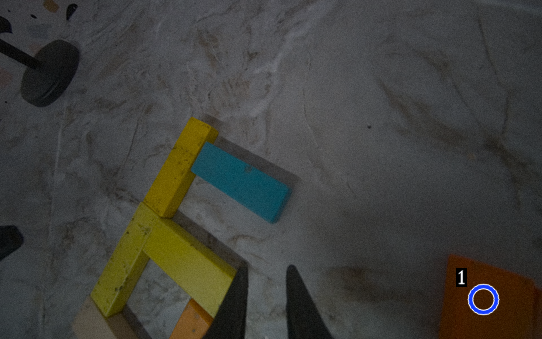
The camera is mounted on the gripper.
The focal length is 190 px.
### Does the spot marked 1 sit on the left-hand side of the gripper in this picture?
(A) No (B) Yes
(A)

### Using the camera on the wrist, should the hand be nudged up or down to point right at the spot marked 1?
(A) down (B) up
(A)

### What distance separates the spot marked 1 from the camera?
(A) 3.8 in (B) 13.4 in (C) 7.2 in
(A)

